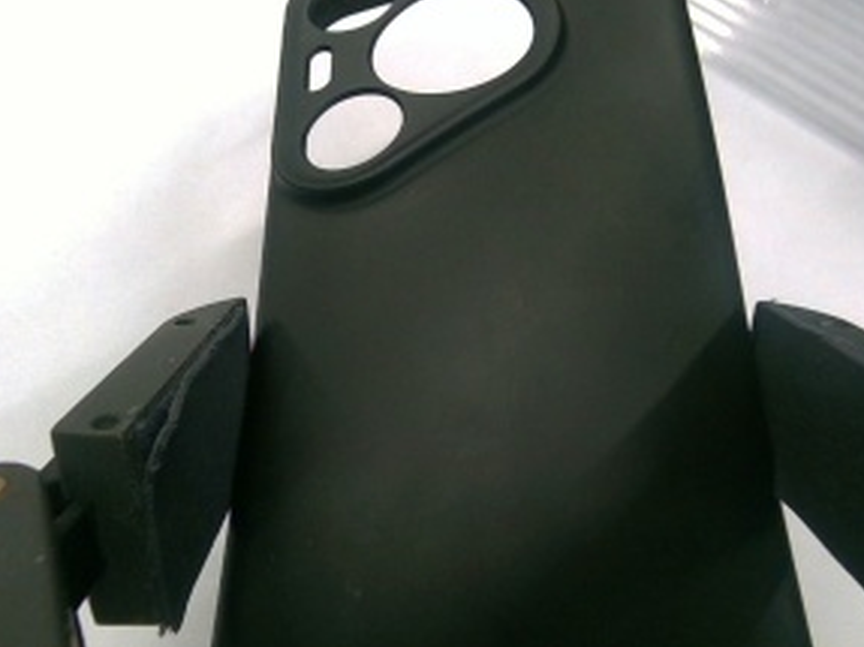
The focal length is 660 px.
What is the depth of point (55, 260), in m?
0.158
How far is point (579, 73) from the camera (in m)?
0.103
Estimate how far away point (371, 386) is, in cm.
8.5
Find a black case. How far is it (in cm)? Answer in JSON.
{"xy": [507, 528], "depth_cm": 7.8}
